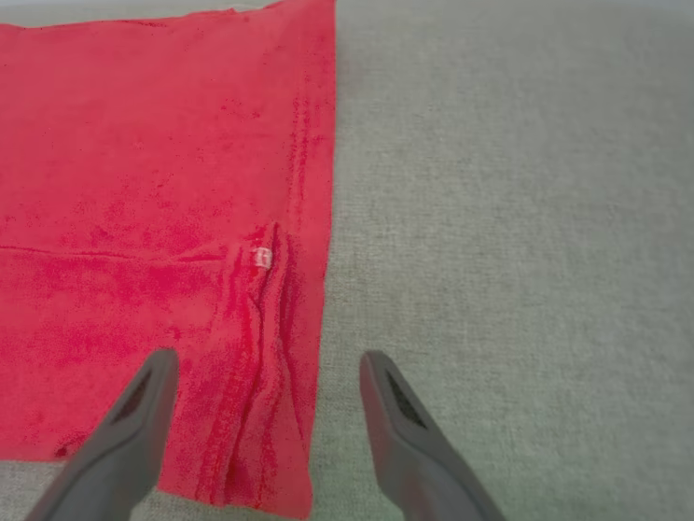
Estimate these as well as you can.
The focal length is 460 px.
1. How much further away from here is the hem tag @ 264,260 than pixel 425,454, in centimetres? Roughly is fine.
8
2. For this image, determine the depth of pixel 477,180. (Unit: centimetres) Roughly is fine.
22
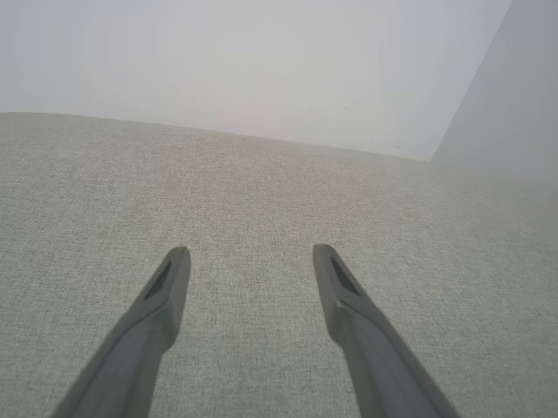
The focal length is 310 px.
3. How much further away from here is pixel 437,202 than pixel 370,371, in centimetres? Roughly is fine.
31
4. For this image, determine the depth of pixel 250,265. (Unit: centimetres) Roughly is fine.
24
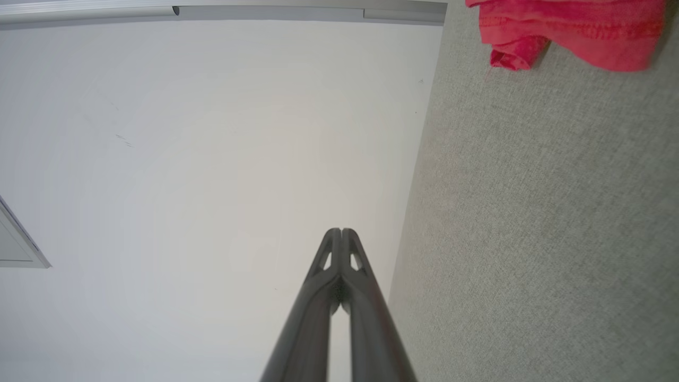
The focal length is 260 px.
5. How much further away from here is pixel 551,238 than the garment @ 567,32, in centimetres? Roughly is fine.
3
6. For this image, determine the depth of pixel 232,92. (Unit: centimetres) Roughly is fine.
50
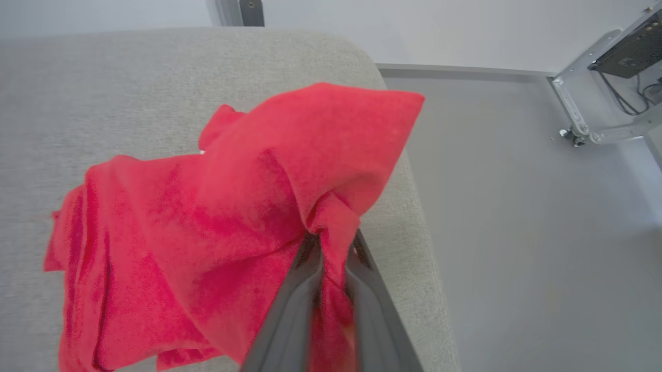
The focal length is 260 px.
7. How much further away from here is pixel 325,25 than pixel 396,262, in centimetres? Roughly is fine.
39
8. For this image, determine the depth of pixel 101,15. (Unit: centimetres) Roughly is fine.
41
